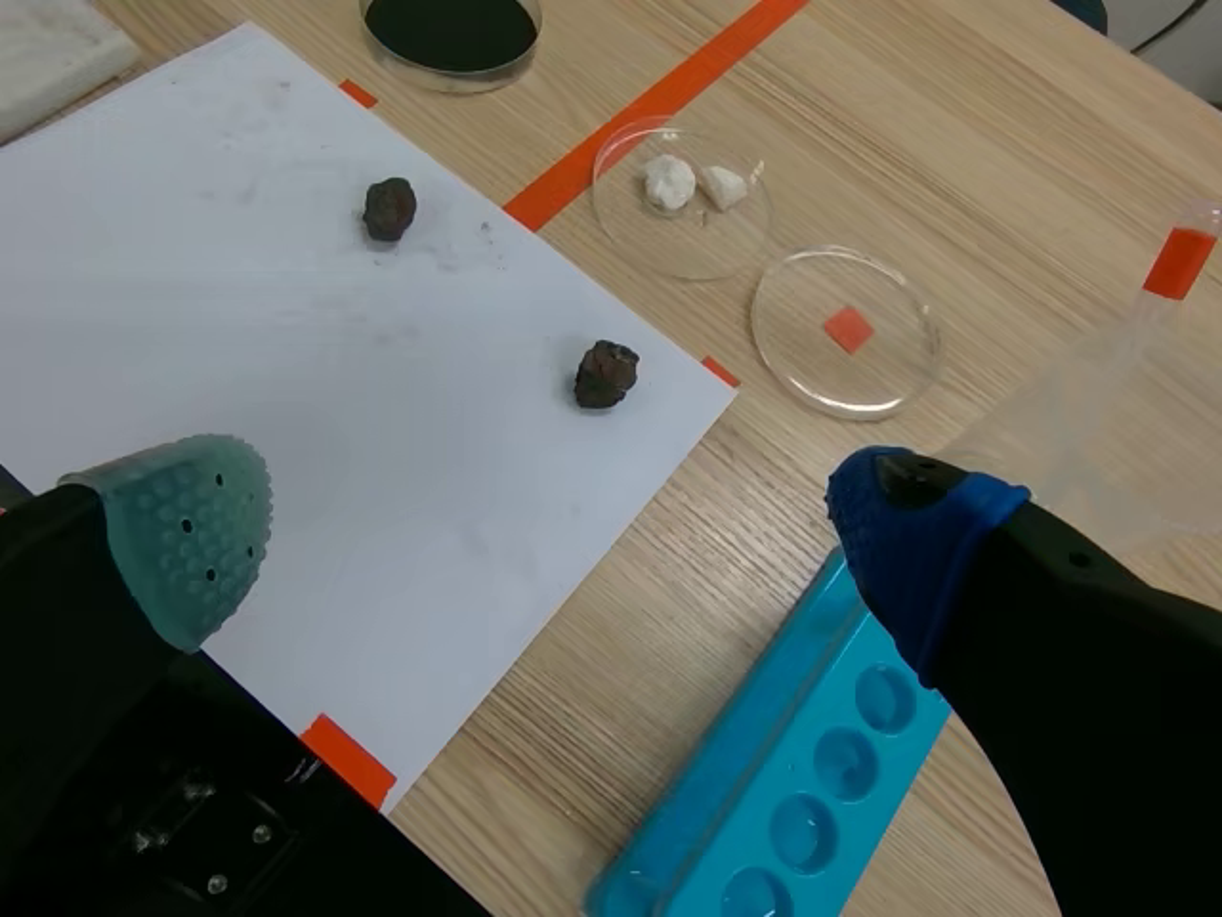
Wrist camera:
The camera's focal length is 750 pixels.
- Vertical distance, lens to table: 28 cm.
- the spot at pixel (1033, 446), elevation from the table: 6 cm.
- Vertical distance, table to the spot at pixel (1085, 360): 9 cm.
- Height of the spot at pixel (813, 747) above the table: 7 cm.
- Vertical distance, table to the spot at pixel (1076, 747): 21 cm.
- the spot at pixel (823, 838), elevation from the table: 7 cm.
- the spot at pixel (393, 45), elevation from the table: 0 cm.
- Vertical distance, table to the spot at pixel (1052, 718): 20 cm.
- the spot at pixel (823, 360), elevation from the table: 0 cm.
